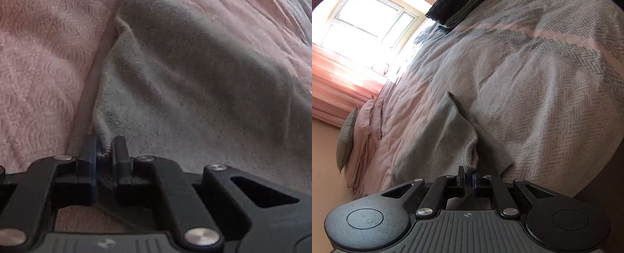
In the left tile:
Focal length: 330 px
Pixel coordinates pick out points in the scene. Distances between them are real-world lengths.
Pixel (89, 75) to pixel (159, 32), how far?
6.2 cm
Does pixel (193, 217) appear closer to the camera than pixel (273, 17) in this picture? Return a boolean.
True
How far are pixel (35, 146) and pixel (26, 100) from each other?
They're about 2.9 cm apart.
